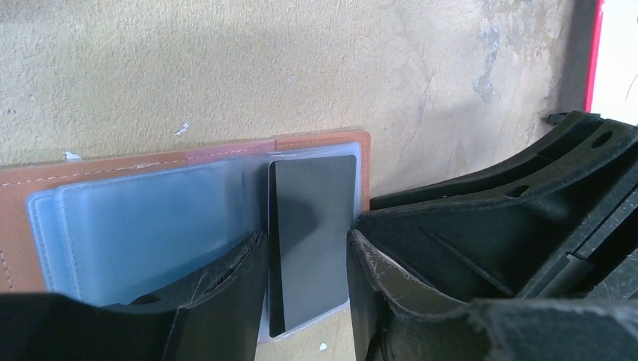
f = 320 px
Q1. Estimate how far from the lens the spot at (108, 43) is.
A1. The spot at (108, 43) lies at roughly 4.2 in from the camera.

Q2. What's the camera's distance to the spot at (381, 24)?
A2. From where the picture was taken, the spot at (381, 24) is about 7.1 in away.

Q3. what depth is the spot at (188, 186) at
A3. Along the camera's viewing axis, the spot at (188, 186) is 5.1 in out.

Q4. Of the spot at (392, 174) and the spot at (508, 238), which is a longer way from the camera?
A4. Between the spot at (508, 238) and the spot at (392, 174), the one that lies farther from the camera is the spot at (392, 174).

Q5. What depth would a depth sensor at the camera report for the spot at (548, 36)?
A5. The scene depth at the spot at (548, 36) is 12.3 in.

Q6. If you measured straight from the spot at (548, 36) to the spot at (508, 238) with a ruler, what would you get?
A6. The actual distance between the spot at (548, 36) and the spot at (508, 238) is close to 11.0 in.

